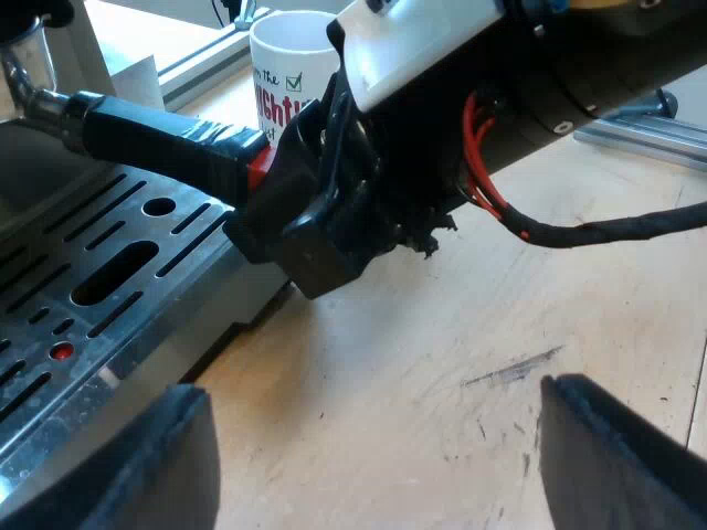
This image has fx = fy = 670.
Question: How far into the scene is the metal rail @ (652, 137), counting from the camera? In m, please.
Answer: 0.553m

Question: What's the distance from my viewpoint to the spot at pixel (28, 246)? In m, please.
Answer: 0.369m

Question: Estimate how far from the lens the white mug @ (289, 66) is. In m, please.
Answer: 0.486m

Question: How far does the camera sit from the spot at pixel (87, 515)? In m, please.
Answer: 0.077m

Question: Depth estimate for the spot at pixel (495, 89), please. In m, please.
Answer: 0.212m

